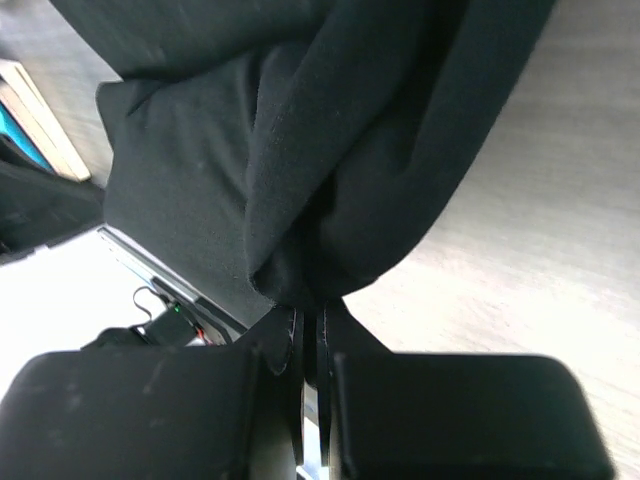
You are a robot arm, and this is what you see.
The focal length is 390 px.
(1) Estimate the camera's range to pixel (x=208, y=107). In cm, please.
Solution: The depth is 18 cm.
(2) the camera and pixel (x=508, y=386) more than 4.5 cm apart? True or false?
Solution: false
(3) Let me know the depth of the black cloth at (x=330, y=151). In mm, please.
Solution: Approximately 108 mm.
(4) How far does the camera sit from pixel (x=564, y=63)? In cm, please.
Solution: I'd estimate 10 cm.
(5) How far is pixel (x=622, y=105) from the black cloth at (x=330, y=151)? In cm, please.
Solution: 7 cm
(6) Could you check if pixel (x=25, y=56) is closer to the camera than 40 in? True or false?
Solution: true
